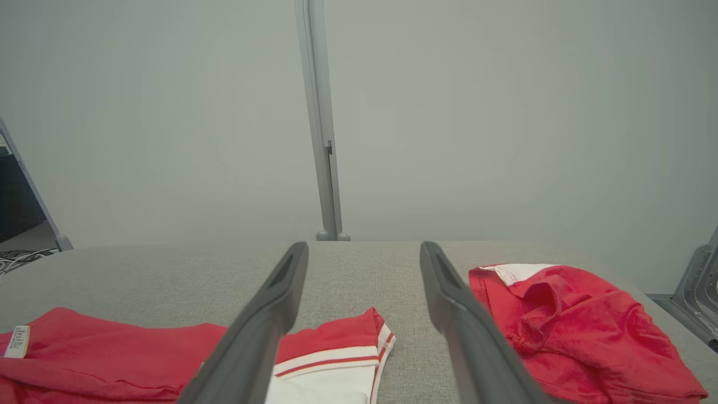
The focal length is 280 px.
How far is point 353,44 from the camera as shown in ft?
1.999

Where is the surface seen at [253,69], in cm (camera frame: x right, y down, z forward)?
(-25.4, -37.7, 66.9)

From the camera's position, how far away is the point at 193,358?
24.6 centimetres

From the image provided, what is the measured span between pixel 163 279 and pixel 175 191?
1.765 ft

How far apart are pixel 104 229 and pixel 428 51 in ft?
3.758

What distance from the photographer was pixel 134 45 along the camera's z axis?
0.673 meters

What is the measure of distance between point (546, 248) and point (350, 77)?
1.757 ft

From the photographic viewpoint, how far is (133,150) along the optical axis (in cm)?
79.5

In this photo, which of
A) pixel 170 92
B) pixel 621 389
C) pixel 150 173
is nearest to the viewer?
pixel 621 389

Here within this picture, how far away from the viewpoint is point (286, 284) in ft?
0.273

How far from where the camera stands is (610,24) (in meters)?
0.523

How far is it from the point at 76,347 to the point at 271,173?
0.582m

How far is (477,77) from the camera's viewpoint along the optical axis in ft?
1.973

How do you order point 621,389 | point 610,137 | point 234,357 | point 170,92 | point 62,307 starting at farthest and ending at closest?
point 170,92 > point 610,137 > point 62,307 > point 621,389 > point 234,357

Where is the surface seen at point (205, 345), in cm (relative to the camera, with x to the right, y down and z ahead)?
(-14.3, 11.4, 25.9)

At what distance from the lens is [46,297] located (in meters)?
0.379

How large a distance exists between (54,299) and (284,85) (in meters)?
0.596

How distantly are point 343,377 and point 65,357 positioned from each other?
0.272 m

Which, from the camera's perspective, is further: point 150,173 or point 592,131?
point 150,173

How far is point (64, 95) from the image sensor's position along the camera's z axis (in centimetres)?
74.3

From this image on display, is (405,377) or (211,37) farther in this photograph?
(211,37)

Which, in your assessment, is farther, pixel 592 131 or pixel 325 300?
pixel 592 131

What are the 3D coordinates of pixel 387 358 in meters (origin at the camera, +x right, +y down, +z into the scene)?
(0.027, 0.125, 0.258)
